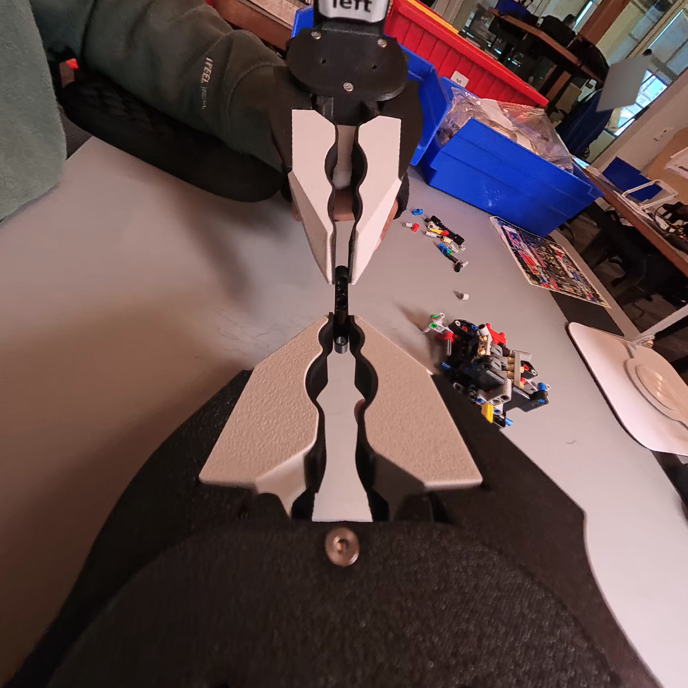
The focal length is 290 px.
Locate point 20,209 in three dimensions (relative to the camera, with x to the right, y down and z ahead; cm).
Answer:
(-20.2, -8.4, 18.1)

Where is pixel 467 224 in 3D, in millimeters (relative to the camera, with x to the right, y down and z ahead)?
(192, -187, 451)

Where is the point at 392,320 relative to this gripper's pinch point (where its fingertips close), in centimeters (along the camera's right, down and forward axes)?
(4.4, -0.7, 10.6)

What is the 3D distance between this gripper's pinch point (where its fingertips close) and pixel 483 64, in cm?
79.7

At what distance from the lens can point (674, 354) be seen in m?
2.324

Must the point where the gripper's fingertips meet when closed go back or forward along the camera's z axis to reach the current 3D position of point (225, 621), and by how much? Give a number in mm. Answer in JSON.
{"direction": "back", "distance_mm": 111}

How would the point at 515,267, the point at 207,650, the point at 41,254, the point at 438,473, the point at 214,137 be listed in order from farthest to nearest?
the point at 515,267
the point at 214,137
the point at 41,254
the point at 438,473
the point at 207,650

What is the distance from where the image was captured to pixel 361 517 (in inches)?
6.23

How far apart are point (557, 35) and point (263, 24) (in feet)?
10.213

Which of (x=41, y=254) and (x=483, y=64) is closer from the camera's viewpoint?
(x=41, y=254)

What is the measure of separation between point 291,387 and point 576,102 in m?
4.454

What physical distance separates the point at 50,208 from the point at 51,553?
20.3 cm

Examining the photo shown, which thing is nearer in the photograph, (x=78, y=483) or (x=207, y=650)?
(x=207, y=650)

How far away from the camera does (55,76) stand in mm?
254

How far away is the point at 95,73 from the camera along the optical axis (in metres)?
0.262

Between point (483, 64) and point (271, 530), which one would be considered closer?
point (271, 530)

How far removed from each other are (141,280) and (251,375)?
14.5cm

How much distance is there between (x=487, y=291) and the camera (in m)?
0.355

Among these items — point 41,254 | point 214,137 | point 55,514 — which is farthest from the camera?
point 214,137

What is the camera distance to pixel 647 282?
1.377 m

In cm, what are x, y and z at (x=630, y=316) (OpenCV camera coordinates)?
(201.4, -19.5, 202.7)

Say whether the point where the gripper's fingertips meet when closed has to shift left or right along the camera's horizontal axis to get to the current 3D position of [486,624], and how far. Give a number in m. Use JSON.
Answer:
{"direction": "right", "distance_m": 0.020}

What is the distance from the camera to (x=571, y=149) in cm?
298.3

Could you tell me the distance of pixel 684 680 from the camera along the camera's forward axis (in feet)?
0.582

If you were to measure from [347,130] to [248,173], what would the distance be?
12.7cm

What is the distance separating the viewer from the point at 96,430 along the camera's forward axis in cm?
13.5

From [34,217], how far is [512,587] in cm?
28.5
